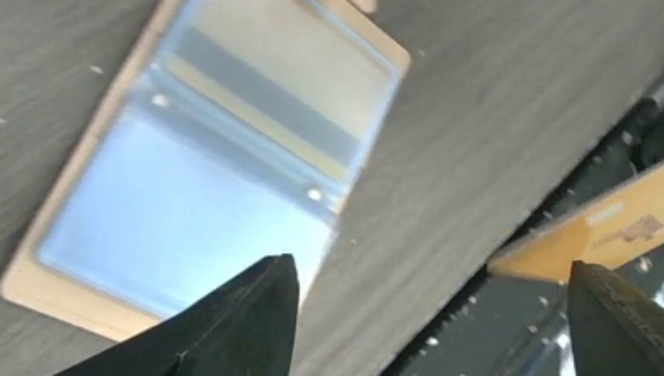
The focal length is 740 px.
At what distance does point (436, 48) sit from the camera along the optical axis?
344mm

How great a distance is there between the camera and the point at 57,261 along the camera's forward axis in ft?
0.840

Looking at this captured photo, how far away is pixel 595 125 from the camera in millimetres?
412

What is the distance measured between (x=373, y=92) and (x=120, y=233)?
0.118 meters

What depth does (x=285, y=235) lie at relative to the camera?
0.299m

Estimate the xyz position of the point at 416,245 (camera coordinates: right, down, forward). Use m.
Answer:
(0.041, 0.027, 0.343)

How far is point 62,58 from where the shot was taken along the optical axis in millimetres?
258

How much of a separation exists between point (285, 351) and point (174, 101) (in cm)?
15.1

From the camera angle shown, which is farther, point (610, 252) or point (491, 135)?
point (491, 135)

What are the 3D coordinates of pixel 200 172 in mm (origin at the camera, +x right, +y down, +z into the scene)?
(-47, -6, 279)

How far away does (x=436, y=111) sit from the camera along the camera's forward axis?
0.346 meters

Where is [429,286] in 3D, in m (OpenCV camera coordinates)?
(0.048, 0.047, 0.349)

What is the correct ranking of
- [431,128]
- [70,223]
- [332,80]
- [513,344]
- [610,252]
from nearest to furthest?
1. [610,252]
2. [70,223]
3. [332,80]
4. [431,128]
5. [513,344]

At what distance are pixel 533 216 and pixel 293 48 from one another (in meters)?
0.172

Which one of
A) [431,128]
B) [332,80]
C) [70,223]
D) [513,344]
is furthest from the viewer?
[513,344]

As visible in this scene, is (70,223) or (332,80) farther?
(332,80)

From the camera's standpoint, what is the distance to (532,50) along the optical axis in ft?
1.248

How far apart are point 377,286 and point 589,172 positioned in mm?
161

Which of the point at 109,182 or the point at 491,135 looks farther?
the point at 491,135

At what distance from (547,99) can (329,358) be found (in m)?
0.183

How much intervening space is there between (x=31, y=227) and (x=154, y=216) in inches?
1.52

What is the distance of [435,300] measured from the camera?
0.351 metres

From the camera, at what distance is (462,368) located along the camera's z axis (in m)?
0.362
